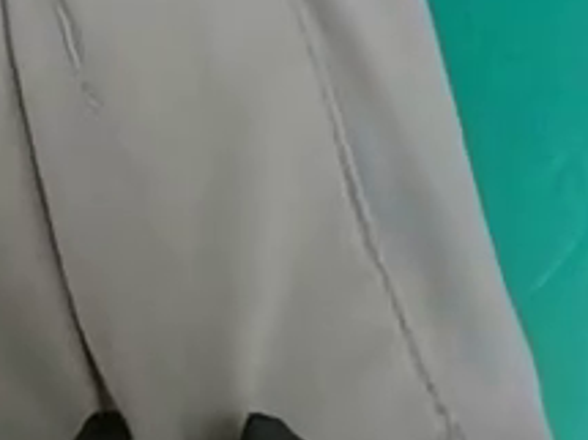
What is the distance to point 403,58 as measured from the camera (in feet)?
0.436

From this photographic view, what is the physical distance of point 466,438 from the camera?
14.1cm

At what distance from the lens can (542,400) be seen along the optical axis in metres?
0.150

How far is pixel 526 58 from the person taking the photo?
137mm

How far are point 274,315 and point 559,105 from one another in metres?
0.051

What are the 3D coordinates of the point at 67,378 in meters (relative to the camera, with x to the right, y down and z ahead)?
(-0.031, 0.022, 0.118)

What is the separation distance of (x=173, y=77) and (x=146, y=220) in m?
0.019

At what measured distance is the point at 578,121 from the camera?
0.141 m

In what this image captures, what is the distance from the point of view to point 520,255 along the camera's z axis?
144mm

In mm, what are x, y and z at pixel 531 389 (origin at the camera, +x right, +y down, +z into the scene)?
(35, 26, 146)

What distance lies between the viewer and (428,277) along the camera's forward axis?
0.449 ft

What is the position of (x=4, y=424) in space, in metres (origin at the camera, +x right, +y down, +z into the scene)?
(-0.040, 0.028, 0.116)

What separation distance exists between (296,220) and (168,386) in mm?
29

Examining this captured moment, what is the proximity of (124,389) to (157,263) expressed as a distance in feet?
0.058

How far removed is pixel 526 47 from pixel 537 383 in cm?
5.0

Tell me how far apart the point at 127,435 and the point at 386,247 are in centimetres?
5.2

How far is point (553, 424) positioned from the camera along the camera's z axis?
15.1 centimetres

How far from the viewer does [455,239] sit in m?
0.138
